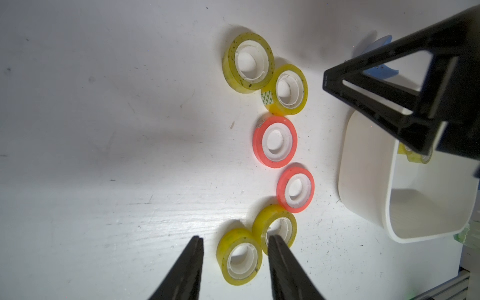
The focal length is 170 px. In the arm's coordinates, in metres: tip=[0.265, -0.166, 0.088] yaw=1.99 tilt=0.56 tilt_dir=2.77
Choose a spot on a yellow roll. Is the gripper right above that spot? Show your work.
Yellow roll: at (249, 44)
Going straight down, the gripper lands at: (206, 196)
Offset right in the picture ≈ 0.041 m
Offset up in the picture ≈ 0.135 m
Picture right, in the arm's axes = (cos(yaw), sin(yaw)) = (cos(1.99), sin(1.99)) = (-0.407, 0.913)
Picture up, in the arm's axes = (-sin(yaw), cos(yaw)) = (-0.913, -0.407)
Move = offset right × picture right + offset up × picture up = 0.041 × (-0.407, 0.913) + 0.135 × (-0.913, -0.407) = (-0.140, -0.018) m
New position = tip + move = (0.265, -0.166) + (-0.140, -0.018) = (0.125, -0.184) m
Distance to move = √((-0.140)² + (-0.018)²) = 0.141 m
Lined up (within 0.02 m)? 0.141 ≥ 0.02, so no
